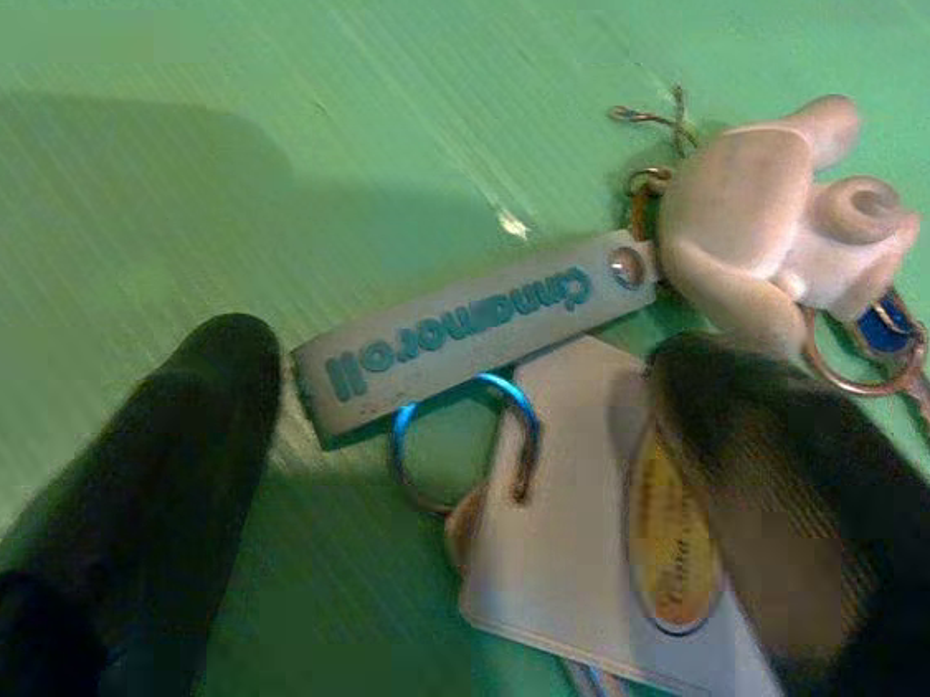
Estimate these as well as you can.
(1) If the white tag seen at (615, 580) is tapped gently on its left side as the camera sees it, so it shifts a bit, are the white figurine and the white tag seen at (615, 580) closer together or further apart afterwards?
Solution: closer together
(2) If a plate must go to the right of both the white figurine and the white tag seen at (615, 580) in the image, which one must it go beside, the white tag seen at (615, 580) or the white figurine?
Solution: the white figurine
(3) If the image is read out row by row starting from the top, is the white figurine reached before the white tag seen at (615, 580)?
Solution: yes
